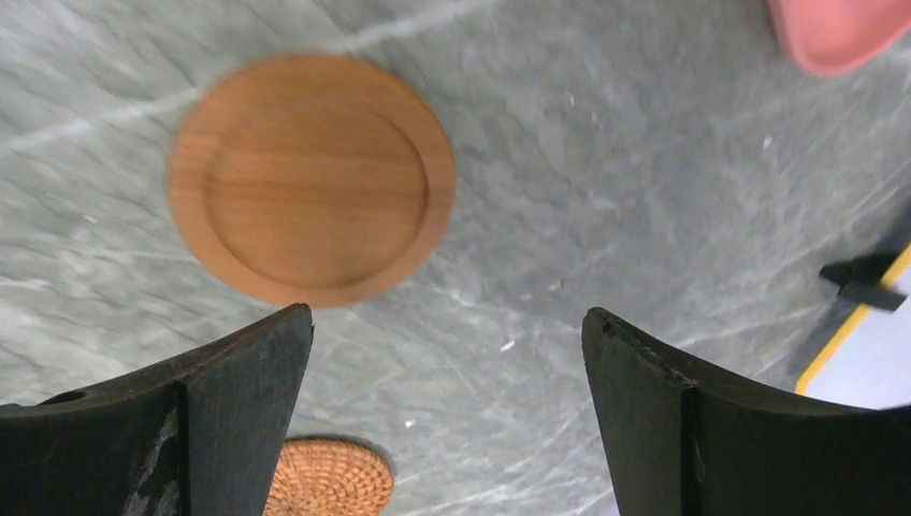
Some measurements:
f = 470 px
Q: Estimate the orange coaster at (312, 180)'s real width, not how big it looks in the image. Report lengths in cm. Leave out the unit.
A: 8.8
Q: From the camera, how far is the woven coaster at (333, 477) in cm? Leave out the unit.
A: 24.2
Q: how far is the orange coaster at (312, 180) from the woven coaster at (333, 477) in real life
Report lengths in cm. Leave out the unit.
A: 16.8
